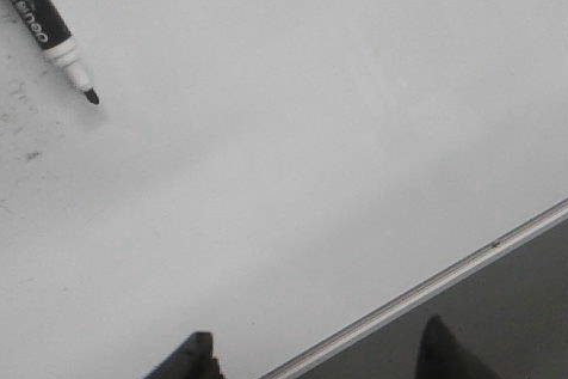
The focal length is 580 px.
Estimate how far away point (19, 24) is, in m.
0.262
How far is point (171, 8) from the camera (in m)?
0.279
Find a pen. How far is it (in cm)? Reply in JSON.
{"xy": [62, 52], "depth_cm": 25.0}
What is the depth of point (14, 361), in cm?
34.7
